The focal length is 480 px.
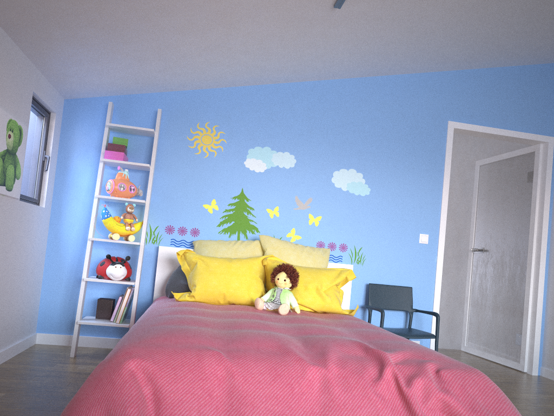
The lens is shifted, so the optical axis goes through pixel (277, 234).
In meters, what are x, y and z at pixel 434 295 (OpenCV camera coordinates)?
(1.34, 0.52, 4.07)

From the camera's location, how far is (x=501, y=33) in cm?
345

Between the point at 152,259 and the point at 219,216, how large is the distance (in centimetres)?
61

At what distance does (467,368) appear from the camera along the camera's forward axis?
195 cm

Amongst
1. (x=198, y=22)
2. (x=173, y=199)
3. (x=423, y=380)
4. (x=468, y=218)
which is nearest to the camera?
(x=423, y=380)

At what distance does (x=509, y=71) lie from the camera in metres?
4.27

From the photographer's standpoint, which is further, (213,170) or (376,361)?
(213,170)

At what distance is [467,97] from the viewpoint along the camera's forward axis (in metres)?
4.19

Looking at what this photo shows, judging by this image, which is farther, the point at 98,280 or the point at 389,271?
the point at 389,271

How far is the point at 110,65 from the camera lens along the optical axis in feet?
10.2

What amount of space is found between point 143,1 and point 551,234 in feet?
12.5

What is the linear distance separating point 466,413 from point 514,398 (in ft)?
6.31

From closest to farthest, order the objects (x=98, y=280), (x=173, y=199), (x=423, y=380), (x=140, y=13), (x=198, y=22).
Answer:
1. (x=423, y=380)
2. (x=140, y=13)
3. (x=198, y=22)
4. (x=98, y=280)
5. (x=173, y=199)

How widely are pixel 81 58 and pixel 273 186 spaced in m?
1.65

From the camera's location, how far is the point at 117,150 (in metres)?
3.49

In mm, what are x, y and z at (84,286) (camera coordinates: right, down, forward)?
(-1346, 361, 3342)

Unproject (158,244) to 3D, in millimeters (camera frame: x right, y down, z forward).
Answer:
(-922, 79, 3721)

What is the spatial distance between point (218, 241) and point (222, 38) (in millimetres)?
1419

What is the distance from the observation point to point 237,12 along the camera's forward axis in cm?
263

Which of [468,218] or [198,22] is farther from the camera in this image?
[468,218]

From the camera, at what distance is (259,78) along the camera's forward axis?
12.3 feet

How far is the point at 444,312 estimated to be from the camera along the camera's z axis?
593 centimetres

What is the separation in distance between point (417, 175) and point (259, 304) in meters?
1.97
